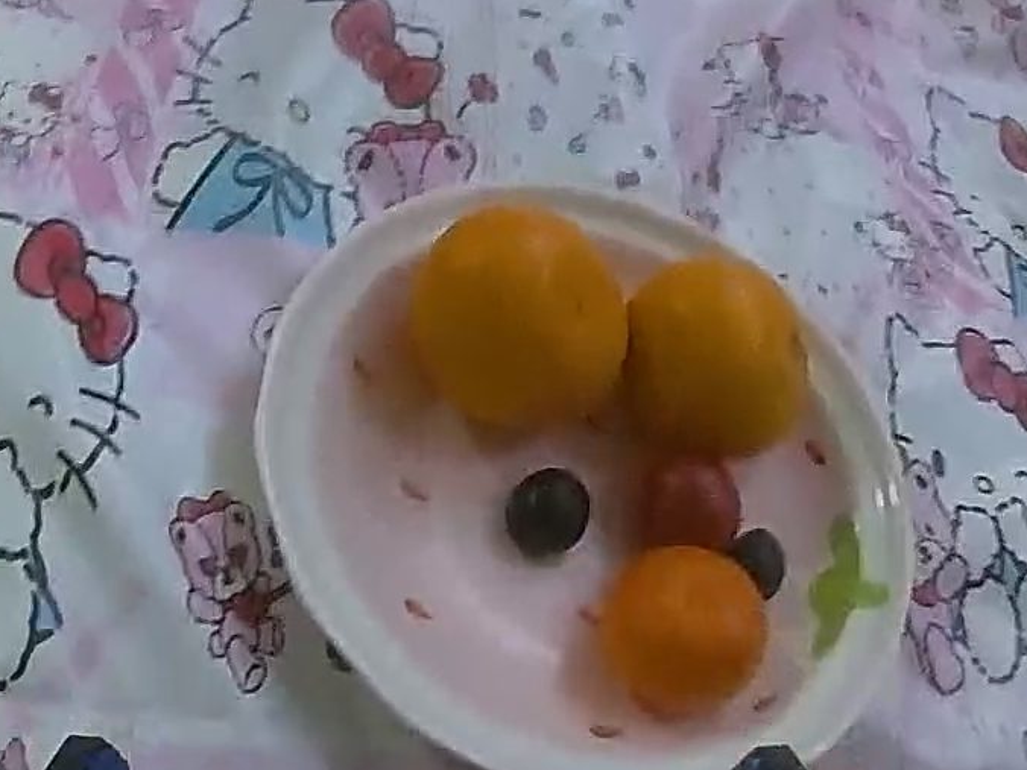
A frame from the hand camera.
The tangerine near (515,306): how wide?
Answer: approximately 59 millimeters
Please estimate how far the plate near (389,491) lies from the tangerine near (515,306).
Answer: approximately 62 millimeters
